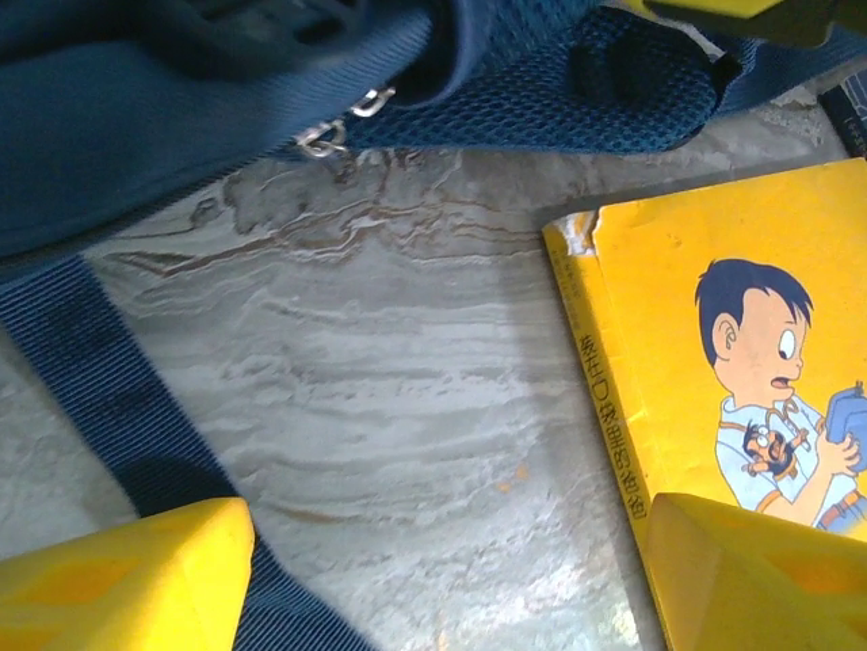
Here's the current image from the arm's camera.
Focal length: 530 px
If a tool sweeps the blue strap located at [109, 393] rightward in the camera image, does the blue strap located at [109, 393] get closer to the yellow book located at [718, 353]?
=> yes
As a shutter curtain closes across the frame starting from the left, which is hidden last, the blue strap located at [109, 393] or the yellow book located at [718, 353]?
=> the yellow book
